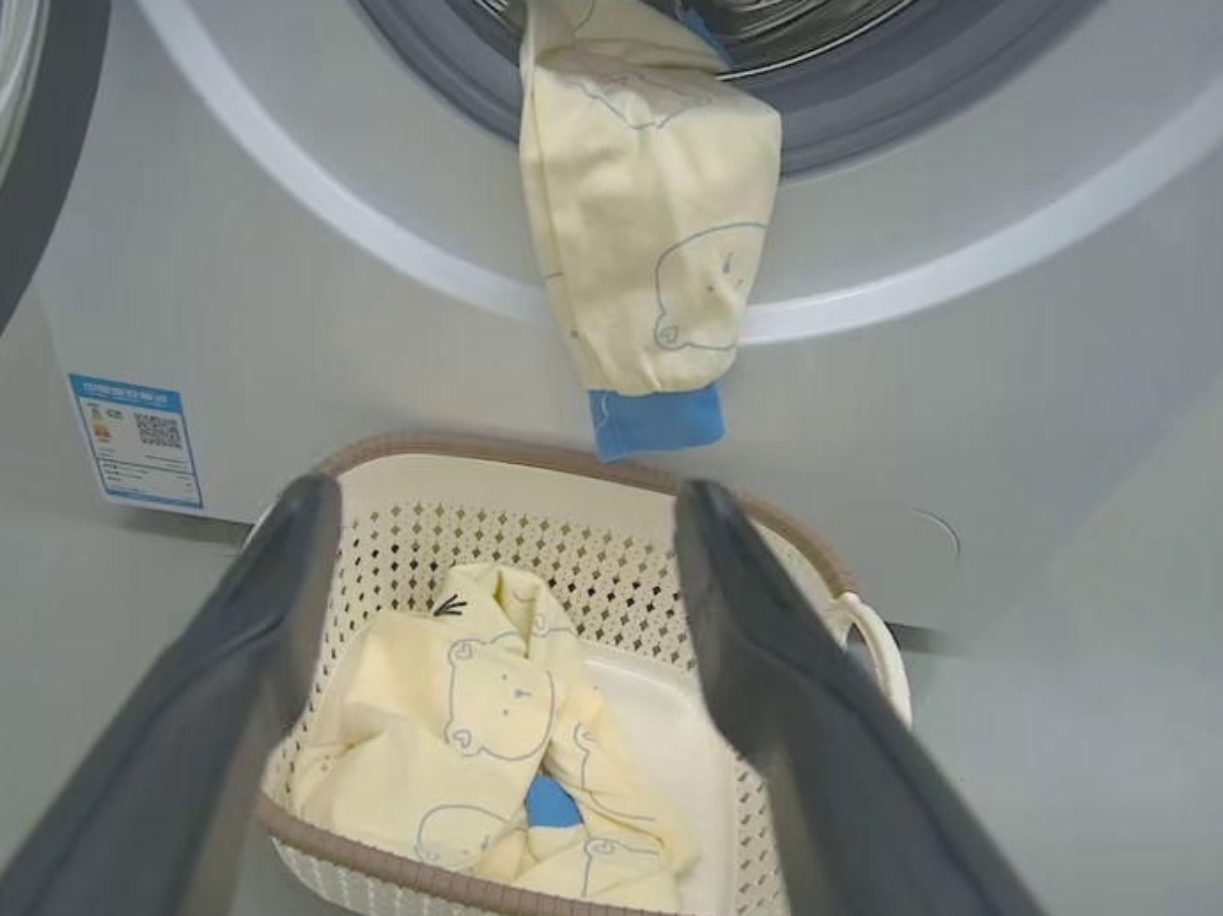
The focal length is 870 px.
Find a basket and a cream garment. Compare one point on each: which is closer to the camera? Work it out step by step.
Basket: pixel (543, 511), depth: about 50.0 cm
Cream garment: pixel (653, 147), depth: about 36.8 cm
Comparison: 36.8 < 50.0
Answer: cream garment
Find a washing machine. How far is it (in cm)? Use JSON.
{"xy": [1110, 38], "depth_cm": 33.3}
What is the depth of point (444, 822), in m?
0.411
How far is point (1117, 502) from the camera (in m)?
0.715
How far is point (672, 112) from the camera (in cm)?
37.1
